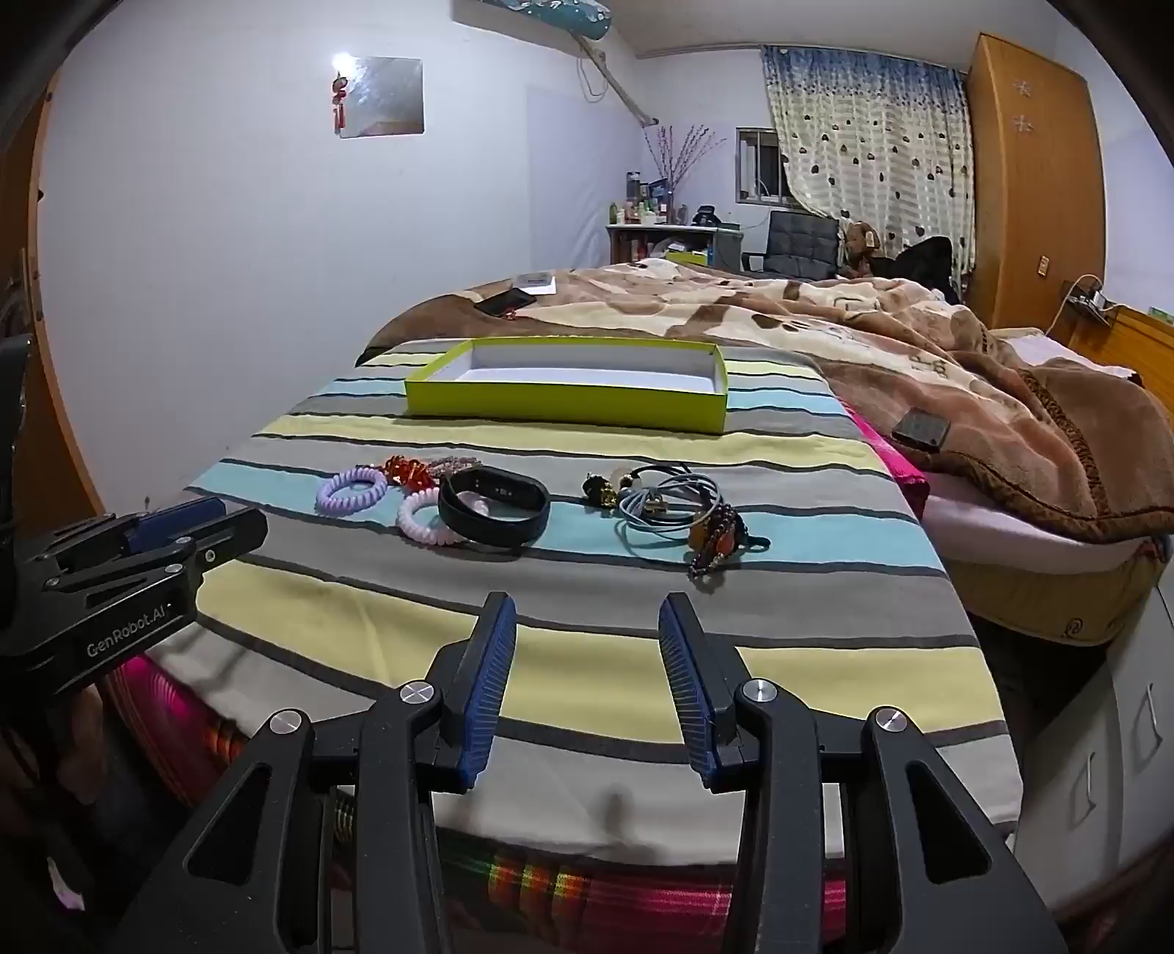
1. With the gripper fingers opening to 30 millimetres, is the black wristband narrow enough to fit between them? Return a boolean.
false
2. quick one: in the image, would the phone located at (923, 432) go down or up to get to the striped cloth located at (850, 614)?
down
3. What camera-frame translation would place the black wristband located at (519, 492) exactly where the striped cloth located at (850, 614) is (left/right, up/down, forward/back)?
162 millimetres to the right; 58 millimetres down; 80 millimetres back
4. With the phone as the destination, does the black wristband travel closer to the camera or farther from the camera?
farther
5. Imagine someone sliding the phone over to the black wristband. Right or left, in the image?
left
